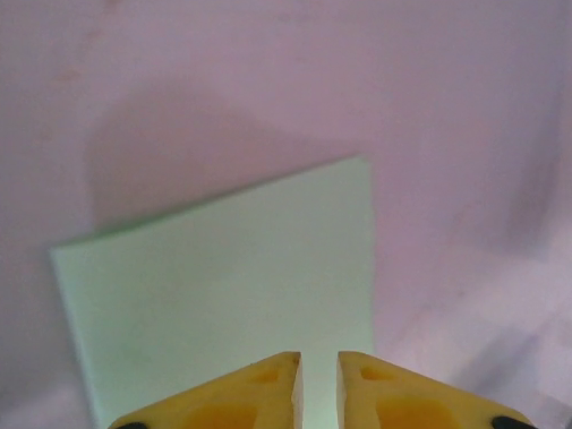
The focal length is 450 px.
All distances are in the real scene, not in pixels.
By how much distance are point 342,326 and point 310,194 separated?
0.052 m

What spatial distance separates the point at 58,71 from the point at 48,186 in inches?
0.87

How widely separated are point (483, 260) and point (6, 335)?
0.206 meters

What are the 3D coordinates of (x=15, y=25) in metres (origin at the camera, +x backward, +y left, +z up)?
(-0.082, 0.048, 0.034)

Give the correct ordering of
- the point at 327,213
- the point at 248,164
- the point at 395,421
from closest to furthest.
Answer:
the point at 395,421
the point at 248,164
the point at 327,213

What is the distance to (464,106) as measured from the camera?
0.615 ft

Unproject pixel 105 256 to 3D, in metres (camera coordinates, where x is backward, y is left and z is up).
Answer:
(-0.099, 0.039, -0.009)

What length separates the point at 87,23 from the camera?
0.089 meters

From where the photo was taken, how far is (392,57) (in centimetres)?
15.0

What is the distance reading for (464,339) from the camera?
0.226 meters

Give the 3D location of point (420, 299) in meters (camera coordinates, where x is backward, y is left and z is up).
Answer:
(-0.190, -0.059, -0.037)

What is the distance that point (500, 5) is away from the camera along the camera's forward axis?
192 millimetres

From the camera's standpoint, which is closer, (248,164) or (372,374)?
(372,374)

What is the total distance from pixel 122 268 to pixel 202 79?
1.87 inches

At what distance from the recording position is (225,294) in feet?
0.401

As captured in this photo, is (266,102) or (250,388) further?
(266,102)

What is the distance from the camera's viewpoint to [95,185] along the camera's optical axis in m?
0.095

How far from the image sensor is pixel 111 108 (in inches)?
3.72

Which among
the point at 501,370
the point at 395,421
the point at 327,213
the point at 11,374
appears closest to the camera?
the point at 395,421

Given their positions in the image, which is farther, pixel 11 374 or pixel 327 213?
pixel 327 213

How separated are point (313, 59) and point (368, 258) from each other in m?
0.073

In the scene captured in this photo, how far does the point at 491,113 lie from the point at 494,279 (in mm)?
91

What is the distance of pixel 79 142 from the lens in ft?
0.302
